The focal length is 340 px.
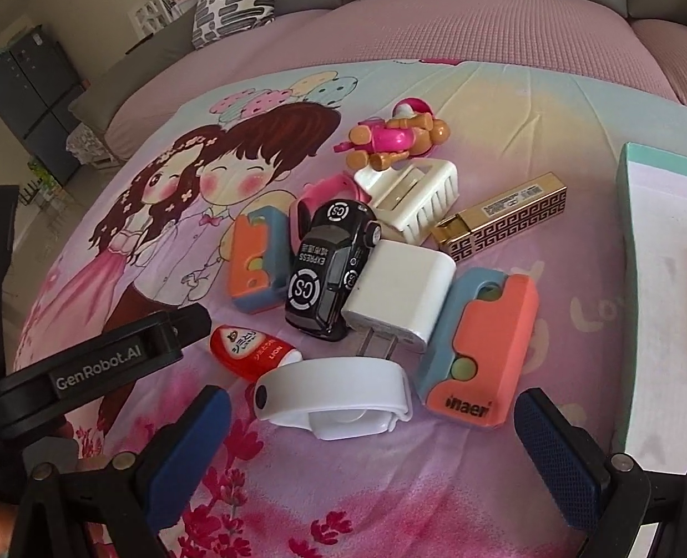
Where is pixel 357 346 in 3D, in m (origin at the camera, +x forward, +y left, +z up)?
(0.168, -0.007, -0.034)

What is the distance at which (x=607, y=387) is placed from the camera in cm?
11.2

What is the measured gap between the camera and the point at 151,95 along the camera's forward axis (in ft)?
2.645

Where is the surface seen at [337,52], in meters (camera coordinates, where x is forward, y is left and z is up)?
(0.425, 0.015, 0.334)

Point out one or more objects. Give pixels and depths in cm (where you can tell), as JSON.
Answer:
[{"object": "white charger", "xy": [400, 294], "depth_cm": 14.9}, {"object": "red-and-white tube", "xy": [252, 354], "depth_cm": 16.1}, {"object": "white band", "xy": [336, 396]}, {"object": "gold box", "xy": [503, 216], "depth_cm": 15.8}, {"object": "cartoon-print blanket", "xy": [474, 479], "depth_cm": 11.6}, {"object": "black toy car", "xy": [327, 275], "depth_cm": 15.8}]

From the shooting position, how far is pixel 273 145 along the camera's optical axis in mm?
290

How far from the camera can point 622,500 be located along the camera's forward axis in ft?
0.141

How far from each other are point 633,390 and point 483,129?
20.4cm

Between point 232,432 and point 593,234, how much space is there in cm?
22.5

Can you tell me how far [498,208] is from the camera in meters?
0.161

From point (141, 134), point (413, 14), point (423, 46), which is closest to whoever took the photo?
point (423, 46)

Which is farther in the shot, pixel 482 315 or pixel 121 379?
pixel 482 315

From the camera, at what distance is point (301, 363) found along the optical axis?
0.122 m

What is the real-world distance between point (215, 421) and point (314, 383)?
0.038 metres

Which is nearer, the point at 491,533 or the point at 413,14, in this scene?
the point at 491,533

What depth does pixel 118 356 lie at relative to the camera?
10.2cm

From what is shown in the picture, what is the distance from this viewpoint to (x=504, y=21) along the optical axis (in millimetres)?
347

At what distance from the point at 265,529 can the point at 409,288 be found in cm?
13.5
